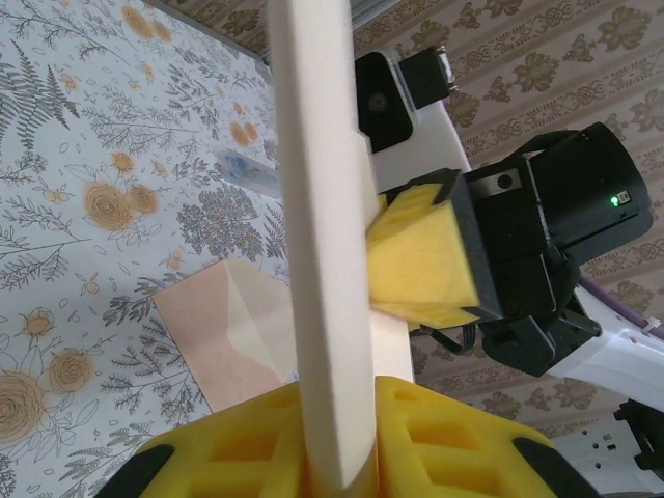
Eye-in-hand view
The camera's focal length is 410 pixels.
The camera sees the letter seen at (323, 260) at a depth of 5.8 cm.
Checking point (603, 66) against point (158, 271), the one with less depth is point (158, 271).
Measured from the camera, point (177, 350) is 36.2 cm away.
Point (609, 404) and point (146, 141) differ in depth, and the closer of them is point (146, 141).
